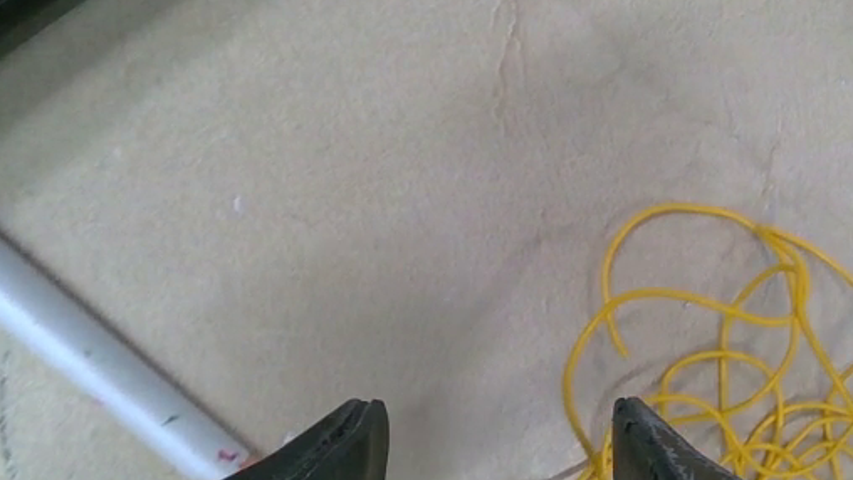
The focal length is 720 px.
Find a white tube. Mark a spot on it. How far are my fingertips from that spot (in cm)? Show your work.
Where the fingertips would meet: pixel (496, 416), depth ≈ 14.8 cm
White tube: pixel (47, 329), depth ≈ 14.9 cm
Ahead = object depth − fingertip depth = 14.9 − 14.8 = 0.1 cm
Right of the fingertips ≈ -9.4 cm
Down from the fingertips ≈ -1.7 cm
Straight-line distance = √(ahead² + right² + down²) = √(0.1² + (-9.4)² + (-1.7)²) = 9.6 cm
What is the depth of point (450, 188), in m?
0.19
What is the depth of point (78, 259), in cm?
16.0
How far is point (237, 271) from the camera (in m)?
0.17
